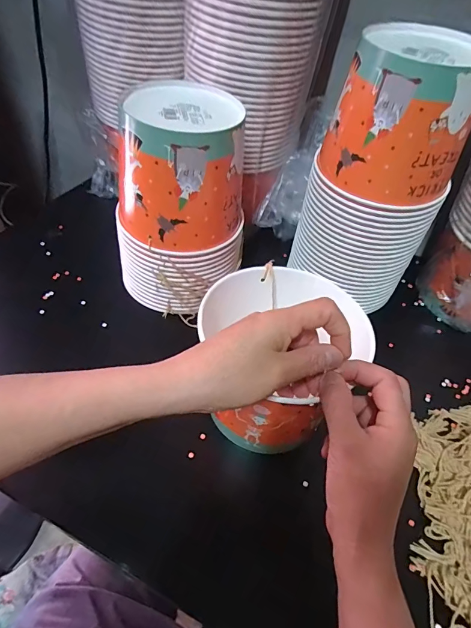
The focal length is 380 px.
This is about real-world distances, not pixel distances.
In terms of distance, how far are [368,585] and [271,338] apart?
0.526ft

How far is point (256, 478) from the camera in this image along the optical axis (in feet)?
1.61

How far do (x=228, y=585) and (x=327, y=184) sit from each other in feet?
1.64

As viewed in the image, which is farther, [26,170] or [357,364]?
[26,170]

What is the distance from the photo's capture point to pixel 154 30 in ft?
1.60

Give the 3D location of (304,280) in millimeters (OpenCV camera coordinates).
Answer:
(73, -36, 401)

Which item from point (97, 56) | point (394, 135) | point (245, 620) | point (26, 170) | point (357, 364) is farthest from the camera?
point (26, 170)

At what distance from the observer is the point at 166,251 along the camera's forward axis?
43.9cm

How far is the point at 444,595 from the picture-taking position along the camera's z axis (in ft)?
1.04

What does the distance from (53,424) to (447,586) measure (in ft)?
1.13

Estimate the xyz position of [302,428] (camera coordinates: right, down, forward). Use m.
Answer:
(0.064, 0.109, 0.359)

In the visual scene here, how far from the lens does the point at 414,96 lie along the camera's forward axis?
0.35 meters

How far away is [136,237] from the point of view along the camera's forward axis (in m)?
0.44

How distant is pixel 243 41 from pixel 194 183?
0.19 metres

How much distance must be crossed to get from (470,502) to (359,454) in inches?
7.71

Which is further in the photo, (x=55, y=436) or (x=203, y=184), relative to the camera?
(x=203, y=184)

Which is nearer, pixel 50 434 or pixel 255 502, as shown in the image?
pixel 50 434

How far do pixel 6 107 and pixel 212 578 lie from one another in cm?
94.3

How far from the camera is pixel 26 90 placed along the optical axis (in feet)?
2.68

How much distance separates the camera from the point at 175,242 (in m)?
0.43

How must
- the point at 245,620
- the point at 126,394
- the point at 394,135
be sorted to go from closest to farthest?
the point at 126,394
the point at 394,135
the point at 245,620

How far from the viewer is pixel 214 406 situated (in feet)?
0.79

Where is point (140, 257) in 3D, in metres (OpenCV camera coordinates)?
(-0.115, -0.069, 0.461)
